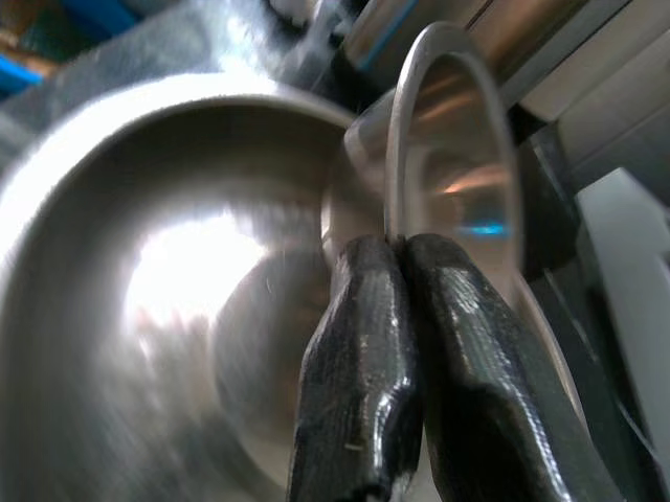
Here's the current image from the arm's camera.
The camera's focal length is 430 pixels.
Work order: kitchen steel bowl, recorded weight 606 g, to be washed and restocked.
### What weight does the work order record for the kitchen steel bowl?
The work order records a weight of 606 g.

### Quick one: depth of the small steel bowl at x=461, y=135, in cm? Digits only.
17.7

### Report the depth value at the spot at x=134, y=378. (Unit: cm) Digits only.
11.6

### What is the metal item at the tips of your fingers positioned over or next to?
It is next to the large metal bowl, over its right side.

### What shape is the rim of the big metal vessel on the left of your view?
Its rim is round.

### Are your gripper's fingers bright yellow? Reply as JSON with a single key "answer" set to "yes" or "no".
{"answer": "no"}

